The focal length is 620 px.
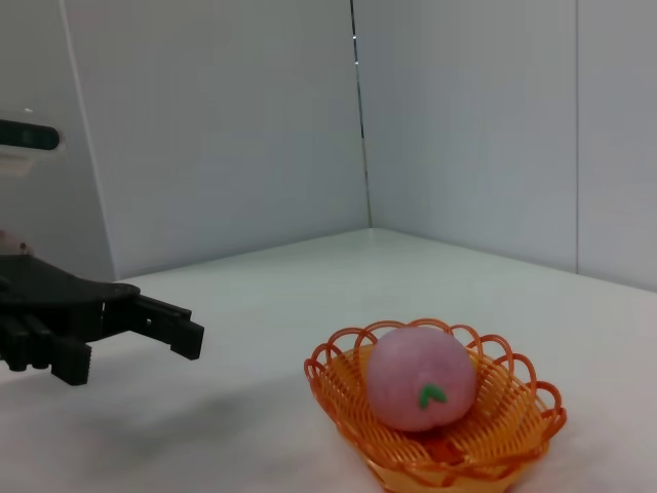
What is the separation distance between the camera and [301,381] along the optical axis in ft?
1.593

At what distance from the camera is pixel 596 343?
1.634ft

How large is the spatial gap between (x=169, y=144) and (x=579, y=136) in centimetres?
53.6

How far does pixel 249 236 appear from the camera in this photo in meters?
0.958

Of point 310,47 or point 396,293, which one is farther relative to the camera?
point 310,47

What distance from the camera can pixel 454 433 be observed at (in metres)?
0.364

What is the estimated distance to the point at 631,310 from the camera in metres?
0.559

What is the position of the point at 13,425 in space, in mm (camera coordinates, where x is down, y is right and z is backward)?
(131, -237, -463)

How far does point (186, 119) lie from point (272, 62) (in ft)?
0.522

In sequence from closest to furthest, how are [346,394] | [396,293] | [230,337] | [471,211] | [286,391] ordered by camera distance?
[346,394] → [286,391] → [230,337] → [396,293] → [471,211]

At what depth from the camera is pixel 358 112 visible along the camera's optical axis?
101.5 cm

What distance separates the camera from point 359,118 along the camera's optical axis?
101.7cm

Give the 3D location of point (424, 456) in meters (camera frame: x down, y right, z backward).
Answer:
(0.116, 0.049, -0.347)

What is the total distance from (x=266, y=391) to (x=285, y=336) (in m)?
0.113

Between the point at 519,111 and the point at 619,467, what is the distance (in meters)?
0.471

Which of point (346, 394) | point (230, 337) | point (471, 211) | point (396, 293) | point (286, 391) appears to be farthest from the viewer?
point (471, 211)

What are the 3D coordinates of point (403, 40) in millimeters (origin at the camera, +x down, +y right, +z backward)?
(-293, 97, -885)

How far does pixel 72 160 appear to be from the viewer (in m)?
0.867

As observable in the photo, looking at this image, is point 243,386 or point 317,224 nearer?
point 243,386

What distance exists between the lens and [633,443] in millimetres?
362

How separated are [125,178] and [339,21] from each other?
409mm

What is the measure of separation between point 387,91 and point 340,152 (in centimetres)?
12.6

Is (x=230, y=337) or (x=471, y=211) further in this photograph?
(x=471, y=211)
